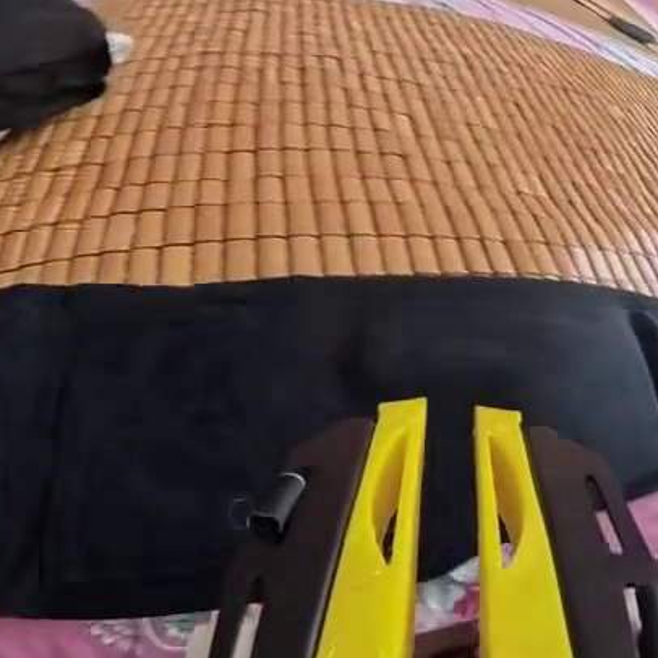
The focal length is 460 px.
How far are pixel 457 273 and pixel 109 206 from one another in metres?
0.287

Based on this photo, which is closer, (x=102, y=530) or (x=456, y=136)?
(x=102, y=530)

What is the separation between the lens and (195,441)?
253mm

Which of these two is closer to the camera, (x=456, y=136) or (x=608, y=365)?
(x=608, y=365)

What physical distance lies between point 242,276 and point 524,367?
209 millimetres

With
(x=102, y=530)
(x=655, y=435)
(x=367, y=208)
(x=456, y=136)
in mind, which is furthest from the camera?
(x=456, y=136)

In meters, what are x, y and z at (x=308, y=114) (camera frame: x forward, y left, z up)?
(0.450, 0.029, 0.217)

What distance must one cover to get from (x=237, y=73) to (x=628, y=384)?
506 millimetres

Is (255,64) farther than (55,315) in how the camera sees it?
Yes

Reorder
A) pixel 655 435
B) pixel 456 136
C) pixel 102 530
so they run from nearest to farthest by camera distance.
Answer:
pixel 102 530, pixel 655 435, pixel 456 136

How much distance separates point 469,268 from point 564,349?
103 millimetres

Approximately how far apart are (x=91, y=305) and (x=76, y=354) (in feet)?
0.123

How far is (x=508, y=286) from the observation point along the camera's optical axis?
1.144 ft

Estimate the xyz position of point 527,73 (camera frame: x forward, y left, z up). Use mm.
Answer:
(608, -275, 406)

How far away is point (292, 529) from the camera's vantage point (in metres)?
0.083

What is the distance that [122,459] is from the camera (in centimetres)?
24.5

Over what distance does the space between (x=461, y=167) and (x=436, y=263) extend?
5.70 inches

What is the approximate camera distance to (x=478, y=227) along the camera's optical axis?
0.392 metres

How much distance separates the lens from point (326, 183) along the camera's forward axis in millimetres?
394

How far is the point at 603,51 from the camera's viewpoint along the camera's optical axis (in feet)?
2.580

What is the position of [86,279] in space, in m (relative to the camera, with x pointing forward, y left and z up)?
(0.317, 0.176, 0.039)

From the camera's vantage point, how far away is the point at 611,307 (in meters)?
0.354

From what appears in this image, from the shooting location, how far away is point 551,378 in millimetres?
295
